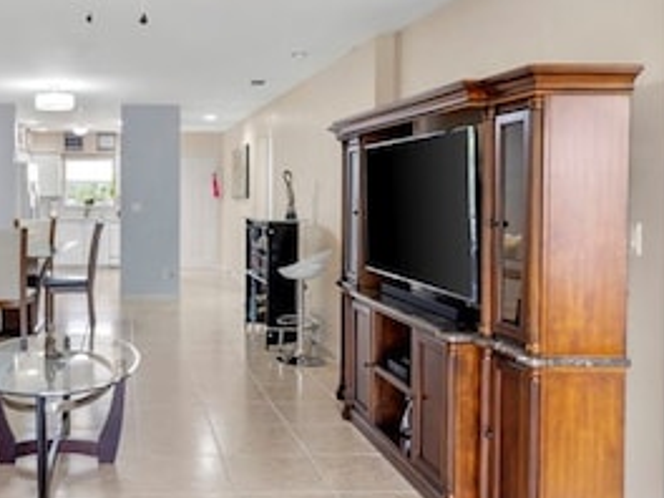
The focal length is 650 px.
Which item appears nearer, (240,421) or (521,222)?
(521,222)

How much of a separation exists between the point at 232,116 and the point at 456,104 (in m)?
6.63

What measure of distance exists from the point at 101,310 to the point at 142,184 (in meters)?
1.76

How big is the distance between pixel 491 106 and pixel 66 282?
15.4ft

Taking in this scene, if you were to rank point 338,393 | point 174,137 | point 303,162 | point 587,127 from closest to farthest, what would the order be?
1. point 587,127
2. point 338,393
3. point 303,162
4. point 174,137

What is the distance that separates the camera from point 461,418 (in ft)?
9.97

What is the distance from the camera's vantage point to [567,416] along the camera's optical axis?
2.74m

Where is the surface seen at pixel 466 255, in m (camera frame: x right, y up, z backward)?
(0.52, -0.02, -3.08)

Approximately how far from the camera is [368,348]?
4026 mm

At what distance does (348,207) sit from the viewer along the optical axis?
14.5 ft

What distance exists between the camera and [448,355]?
3.04 metres

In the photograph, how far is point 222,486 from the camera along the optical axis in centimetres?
317

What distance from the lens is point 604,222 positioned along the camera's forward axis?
2746 mm

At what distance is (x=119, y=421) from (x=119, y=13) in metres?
2.42

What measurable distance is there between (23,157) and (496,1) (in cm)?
775

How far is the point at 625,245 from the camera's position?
2.75 m

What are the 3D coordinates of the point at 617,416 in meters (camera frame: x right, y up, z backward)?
(0.96, -0.59, -2.78)

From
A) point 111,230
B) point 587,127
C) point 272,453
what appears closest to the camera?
point 587,127

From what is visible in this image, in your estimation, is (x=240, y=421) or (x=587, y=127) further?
(x=240, y=421)

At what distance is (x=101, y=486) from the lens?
9.85 feet

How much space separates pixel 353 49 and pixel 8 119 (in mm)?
4613

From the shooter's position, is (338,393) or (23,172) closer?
(338,393)

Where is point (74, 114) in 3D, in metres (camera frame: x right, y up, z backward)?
(-3.65, 1.91, -8.49)
